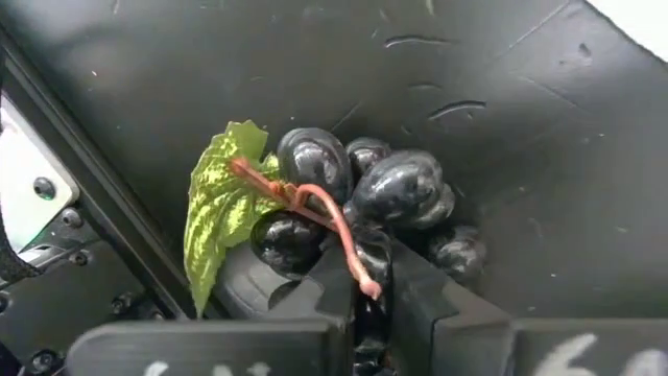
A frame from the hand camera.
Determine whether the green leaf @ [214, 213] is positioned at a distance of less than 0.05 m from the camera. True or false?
false
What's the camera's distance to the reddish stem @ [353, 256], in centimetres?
approximately 8.1 cm
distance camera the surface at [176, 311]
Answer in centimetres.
approximately 15.2 cm
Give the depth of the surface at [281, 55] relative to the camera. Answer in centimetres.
approximately 12.0 cm
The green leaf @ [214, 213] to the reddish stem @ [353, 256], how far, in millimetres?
approximately 51 mm
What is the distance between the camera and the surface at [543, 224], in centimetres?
approximately 11.8 cm
